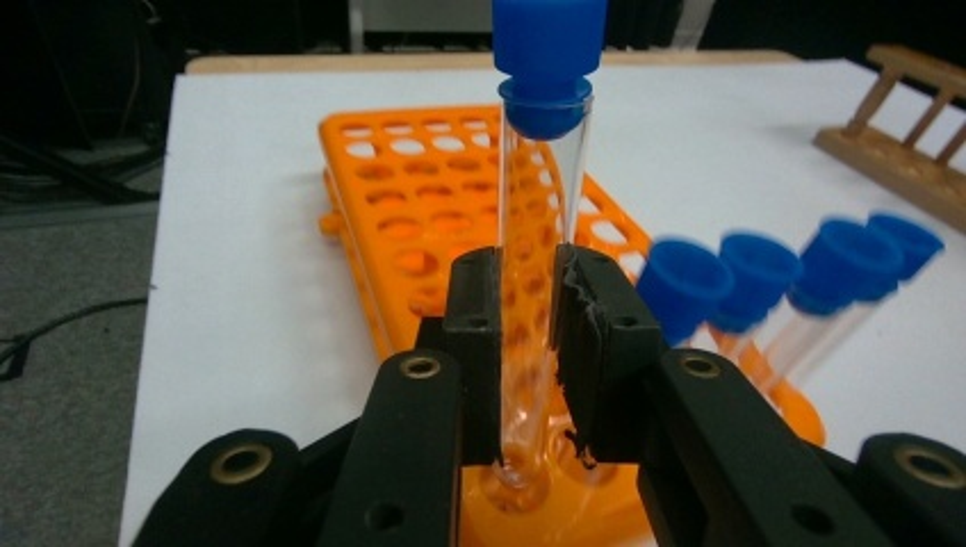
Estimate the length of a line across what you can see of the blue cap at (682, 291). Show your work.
Actual span ≈ 1.3 cm
Edge pixels: (647, 259), (708, 314)
Span in the image = √((708 - 647)² + (314 - 259)²) = 82 px
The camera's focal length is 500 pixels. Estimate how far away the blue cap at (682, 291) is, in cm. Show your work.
Depth = focal length × actual span / span in the image = 500 × 1.3 / 82 = 7.9 cm
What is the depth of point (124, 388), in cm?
86.2
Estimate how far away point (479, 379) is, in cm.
7.8
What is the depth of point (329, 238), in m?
0.269
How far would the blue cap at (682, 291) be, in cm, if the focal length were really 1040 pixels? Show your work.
Depth = focal length × actual span / span in the image = 1040 × 1.3 / 82 = 16.5 cm
